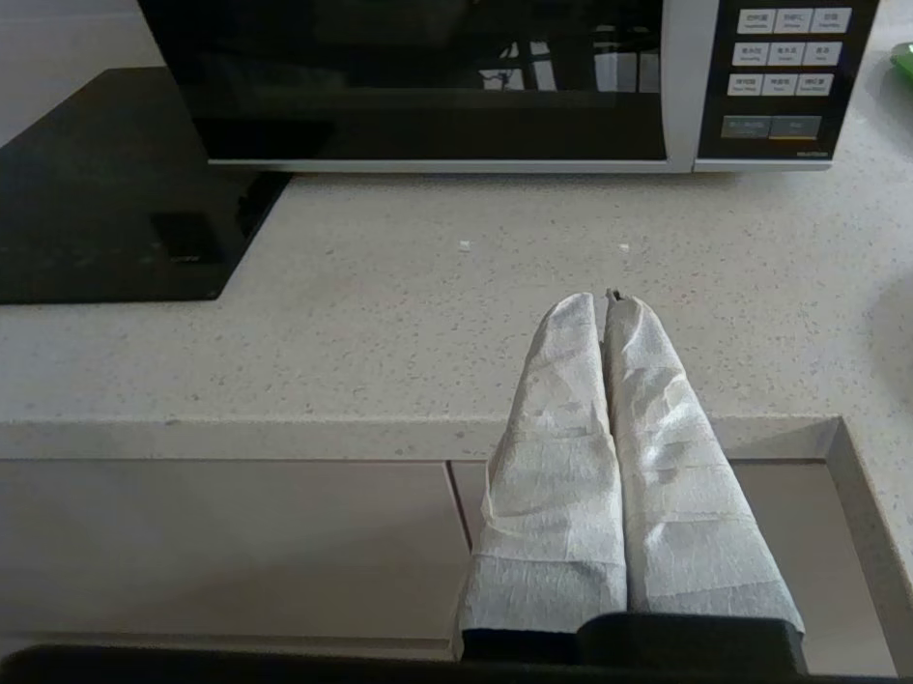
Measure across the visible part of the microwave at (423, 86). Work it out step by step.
Actual size ~ 47.2 cm
Opposite edges: (178, 86), (853, 86)
Size in the image = 853 - 178 = 675 px
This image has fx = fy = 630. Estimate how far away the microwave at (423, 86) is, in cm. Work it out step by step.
Depth = focal length * actual size / size in the image = 630 * 47.2 / 675 = 44.1 cm
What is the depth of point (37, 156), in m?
0.54
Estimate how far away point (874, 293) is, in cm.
37.7
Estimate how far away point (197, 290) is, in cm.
40.7
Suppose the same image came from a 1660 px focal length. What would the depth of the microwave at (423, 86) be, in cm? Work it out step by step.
Depth = focal length * actual size / size in the image = 1660 * 47.2 / 675 = 116.1 cm
